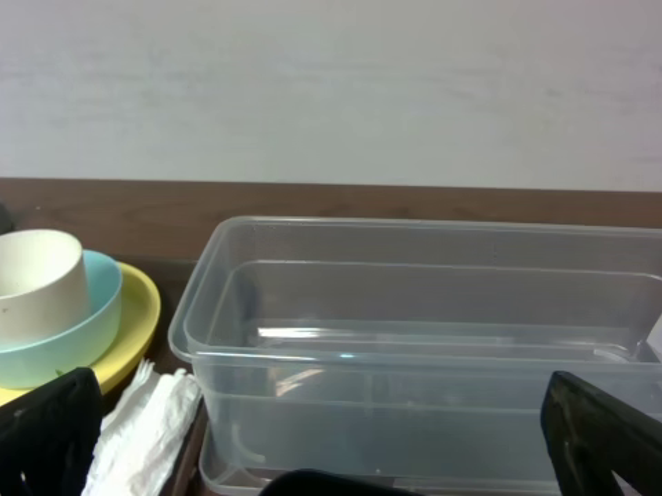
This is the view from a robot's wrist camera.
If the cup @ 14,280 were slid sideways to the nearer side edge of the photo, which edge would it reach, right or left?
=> left
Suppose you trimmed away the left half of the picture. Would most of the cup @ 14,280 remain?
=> no
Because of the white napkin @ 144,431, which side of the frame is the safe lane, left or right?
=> right
